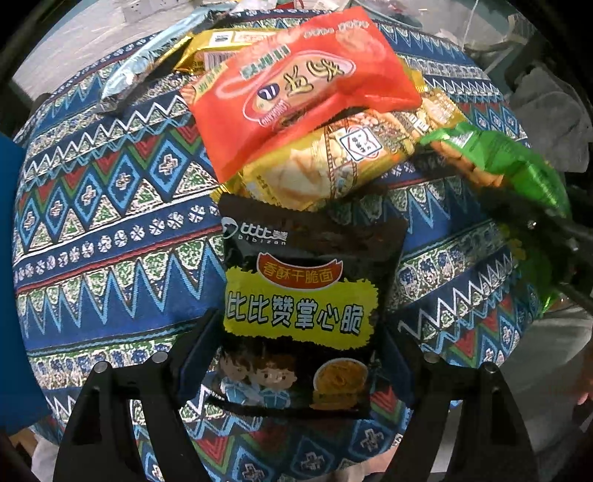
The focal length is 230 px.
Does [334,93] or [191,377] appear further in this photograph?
[334,93]

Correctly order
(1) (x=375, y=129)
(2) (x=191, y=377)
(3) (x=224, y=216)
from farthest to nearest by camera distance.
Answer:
(1) (x=375, y=129), (3) (x=224, y=216), (2) (x=191, y=377)

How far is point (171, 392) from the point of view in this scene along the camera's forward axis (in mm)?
56

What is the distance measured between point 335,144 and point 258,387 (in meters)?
0.129

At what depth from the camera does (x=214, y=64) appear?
126 mm

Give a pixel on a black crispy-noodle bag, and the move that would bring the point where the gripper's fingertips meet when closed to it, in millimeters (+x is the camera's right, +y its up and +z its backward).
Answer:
(308, 312), offset (5, 11, 44)

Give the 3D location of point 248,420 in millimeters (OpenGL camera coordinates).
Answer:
(-26, -98, -102)

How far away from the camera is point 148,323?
11.1 cm

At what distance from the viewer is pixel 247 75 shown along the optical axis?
0.109 metres

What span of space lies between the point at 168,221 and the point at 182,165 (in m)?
0.039

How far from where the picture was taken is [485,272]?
0.469 ft

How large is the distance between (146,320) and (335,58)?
7.51 inches

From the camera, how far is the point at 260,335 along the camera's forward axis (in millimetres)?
87

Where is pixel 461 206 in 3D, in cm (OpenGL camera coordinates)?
(14.3, 3.8, -15.5)

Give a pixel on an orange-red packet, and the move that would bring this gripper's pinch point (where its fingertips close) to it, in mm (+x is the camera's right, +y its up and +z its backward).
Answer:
(297, 89), offset (1, 121, 30)

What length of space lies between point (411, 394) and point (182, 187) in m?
0.159

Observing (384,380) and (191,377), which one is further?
(384,380)

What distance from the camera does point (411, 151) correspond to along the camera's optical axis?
123 millimetres

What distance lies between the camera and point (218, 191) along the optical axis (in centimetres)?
11.7

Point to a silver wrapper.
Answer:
(148, 67)
